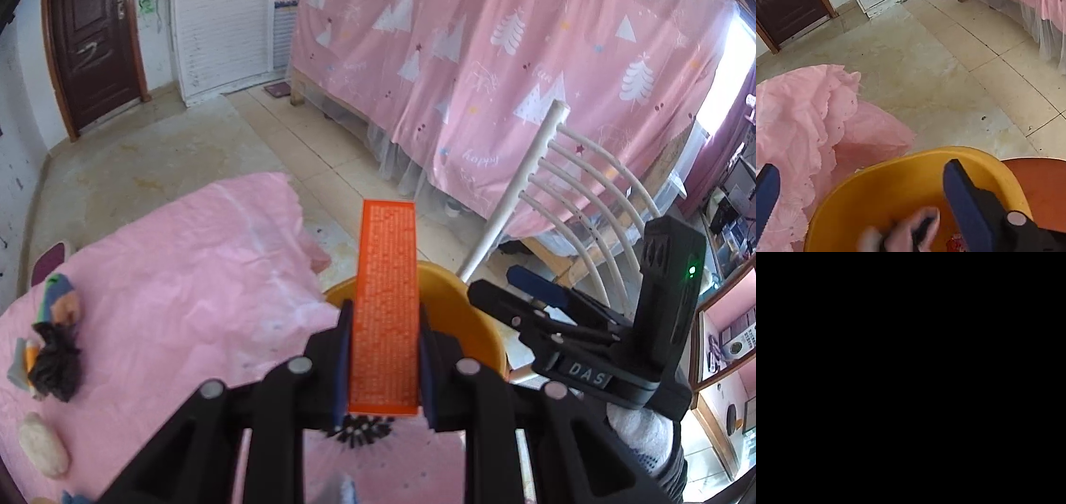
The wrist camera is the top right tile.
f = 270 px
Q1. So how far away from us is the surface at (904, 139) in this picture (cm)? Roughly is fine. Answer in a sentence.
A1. The depth of the surface at (904, 139) is 42 cm.

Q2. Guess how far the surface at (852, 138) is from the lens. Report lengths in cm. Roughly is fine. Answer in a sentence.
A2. Relative to the camera, the surface at (852, 138) sits at a depth of 36 cm.

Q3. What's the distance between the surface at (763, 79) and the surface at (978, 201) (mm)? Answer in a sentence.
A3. The estimated distance from the surface at (978, 201) to the surface at (763, 79) is 2767 mm.

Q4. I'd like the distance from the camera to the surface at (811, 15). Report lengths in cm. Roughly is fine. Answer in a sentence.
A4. Along the camera's viewing axis, the surface at (811, 15) is 263 cm out.

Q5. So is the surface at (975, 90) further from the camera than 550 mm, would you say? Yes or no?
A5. Yes.

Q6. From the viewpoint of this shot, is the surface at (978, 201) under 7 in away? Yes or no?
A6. Yes.

